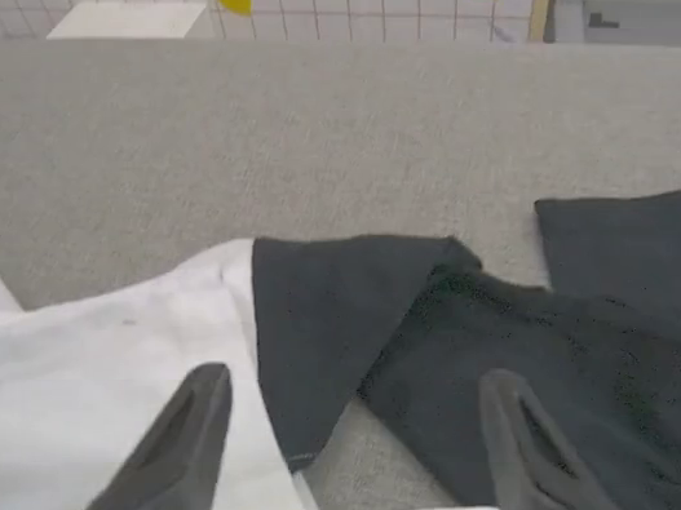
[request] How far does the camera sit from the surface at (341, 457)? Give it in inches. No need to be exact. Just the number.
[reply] 9
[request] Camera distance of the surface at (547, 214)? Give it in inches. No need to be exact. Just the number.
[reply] 11
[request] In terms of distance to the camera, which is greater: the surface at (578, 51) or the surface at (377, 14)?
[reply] surface at (377, 14)
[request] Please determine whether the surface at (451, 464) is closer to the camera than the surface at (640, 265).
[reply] Yes
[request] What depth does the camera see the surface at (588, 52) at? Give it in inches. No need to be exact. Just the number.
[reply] 15
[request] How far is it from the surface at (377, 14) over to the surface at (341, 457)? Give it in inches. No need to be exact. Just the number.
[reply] 30
